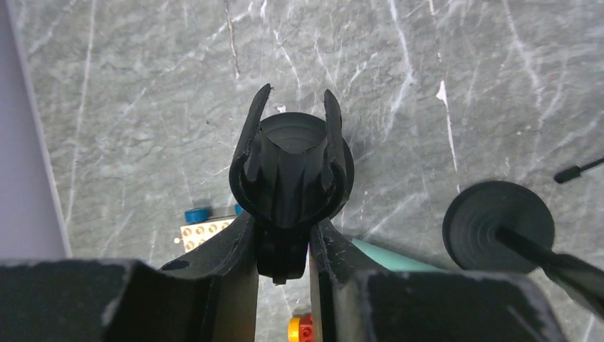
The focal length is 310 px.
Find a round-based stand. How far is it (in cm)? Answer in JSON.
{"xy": [496, 204], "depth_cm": 32.2}
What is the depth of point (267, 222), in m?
0.114
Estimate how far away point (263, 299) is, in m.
0.384
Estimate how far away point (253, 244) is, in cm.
10.8
